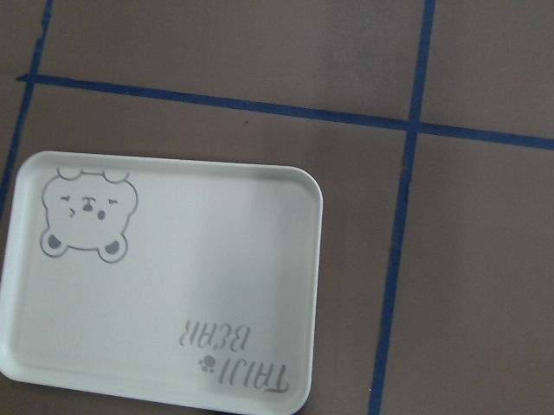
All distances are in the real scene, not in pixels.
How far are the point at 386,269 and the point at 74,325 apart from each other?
0.30 meters

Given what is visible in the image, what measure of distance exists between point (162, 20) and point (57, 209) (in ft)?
0.74

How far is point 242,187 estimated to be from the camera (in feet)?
1.28

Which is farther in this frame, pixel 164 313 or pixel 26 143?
pixel 26 143

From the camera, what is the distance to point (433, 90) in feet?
1.26

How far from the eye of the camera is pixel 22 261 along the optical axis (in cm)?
40.4

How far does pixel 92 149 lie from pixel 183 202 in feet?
0.38

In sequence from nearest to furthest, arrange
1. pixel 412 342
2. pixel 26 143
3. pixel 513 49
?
pixel 412 342 → pixel 513 49 → pixel 26 143

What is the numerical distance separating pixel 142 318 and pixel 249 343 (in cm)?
10.7

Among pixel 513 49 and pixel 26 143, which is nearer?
pixel 513 49

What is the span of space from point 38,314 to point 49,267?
4.7cm

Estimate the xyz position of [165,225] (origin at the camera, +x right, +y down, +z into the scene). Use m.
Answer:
(-0.111, 0.019, 0.394)

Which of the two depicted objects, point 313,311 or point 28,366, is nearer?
point 313,311

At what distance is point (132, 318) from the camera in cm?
38.6

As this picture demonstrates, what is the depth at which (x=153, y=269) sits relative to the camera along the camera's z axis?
1.280 ft

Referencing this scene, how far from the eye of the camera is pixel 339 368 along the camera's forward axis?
1.182 ft

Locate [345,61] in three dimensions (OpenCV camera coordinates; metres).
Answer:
(0.067, -0.144, 0.397)

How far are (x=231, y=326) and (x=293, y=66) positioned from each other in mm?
262

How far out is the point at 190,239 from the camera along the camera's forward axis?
39.0 centimetres

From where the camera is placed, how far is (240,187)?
0.39m

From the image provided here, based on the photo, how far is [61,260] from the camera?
1.315 feet

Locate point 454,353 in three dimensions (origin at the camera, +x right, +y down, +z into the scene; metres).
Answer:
(0.155, 0.130, 0.352)

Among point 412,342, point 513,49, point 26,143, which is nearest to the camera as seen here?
point 412,342
